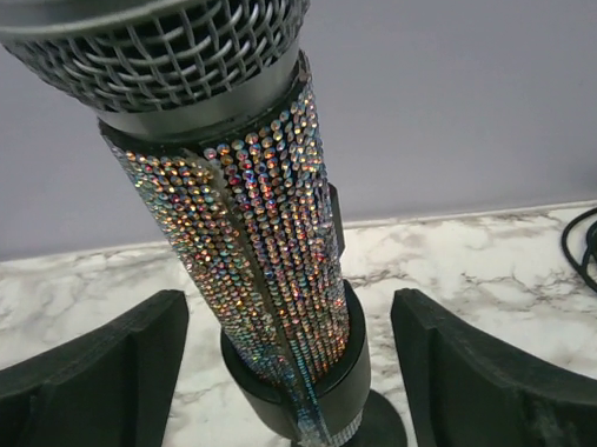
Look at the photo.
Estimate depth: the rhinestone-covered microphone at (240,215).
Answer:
The camera is 8.6 centimeters from the rhinestone-covered microphone at (240,215).
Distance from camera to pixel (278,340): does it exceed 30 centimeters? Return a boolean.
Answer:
False
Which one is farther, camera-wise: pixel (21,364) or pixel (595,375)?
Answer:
That would be pixel (595,375).
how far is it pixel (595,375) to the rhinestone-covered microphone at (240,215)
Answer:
My estimate is 47.2 centimeters.
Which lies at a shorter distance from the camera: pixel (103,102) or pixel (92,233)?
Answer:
Pixel (103,102) is nearer.
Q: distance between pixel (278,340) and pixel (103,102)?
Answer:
Straight line: 7.5 centimeters.
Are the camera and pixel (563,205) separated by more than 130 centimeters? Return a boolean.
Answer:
False
